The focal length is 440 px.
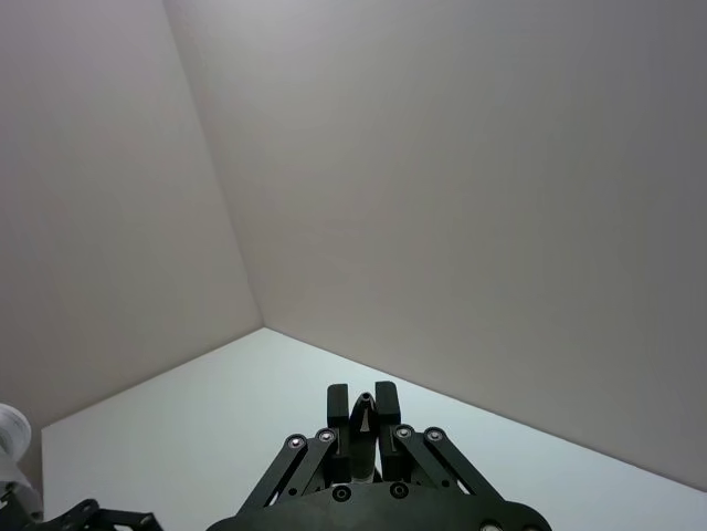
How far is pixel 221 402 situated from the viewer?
0.754 metres

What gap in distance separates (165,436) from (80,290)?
1.063 feet

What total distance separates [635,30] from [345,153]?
36.6 centimetres

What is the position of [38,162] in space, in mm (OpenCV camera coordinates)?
(-527, -175, 726)

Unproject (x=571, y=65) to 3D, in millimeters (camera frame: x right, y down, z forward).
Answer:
(178, -162, 348)

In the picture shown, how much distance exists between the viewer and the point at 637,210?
348 mm

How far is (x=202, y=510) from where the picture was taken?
519mm

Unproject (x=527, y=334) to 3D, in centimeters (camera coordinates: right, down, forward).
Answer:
(19.4, 7.5, 47.8)

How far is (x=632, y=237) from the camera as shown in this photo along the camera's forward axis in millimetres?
358

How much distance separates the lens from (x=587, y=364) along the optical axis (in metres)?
0.433

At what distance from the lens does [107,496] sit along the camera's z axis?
591mm

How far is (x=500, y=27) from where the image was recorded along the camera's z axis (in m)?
0.381

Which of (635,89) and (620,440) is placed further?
(620,440)

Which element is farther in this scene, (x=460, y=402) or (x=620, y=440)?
(x=460, y=402)

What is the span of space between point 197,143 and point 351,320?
0.498 m

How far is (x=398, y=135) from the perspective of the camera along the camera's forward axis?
0.523 metres

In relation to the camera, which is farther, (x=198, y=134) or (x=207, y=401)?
(x=198, y=134)

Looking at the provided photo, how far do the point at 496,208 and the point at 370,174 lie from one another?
0.192m

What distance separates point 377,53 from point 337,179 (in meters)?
0.190

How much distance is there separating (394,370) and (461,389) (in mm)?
133

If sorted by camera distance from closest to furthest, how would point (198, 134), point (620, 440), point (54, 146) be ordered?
point (620, 440)
point (54, 146)
point (198, 134)

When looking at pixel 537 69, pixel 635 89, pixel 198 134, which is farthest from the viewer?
pixel 198 134

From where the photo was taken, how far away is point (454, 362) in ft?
1.938
